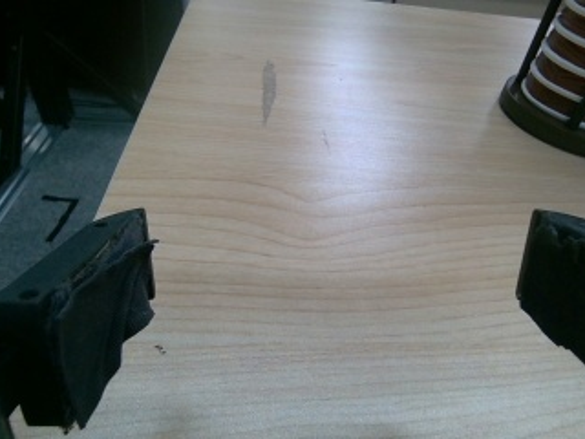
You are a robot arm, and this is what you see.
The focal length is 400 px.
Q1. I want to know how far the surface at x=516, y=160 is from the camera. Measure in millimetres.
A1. 238 mm or so.

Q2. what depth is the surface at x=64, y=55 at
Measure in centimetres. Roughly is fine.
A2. Looks like 119 cm.

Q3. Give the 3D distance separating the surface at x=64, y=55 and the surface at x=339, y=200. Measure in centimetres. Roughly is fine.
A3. About 132 cm apart.

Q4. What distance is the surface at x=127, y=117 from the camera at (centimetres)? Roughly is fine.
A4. Somewhere near 141 cm.

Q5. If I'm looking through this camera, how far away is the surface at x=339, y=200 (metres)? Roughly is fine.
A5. Depth: 0.19 m.

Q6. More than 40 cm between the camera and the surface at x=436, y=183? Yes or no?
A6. No

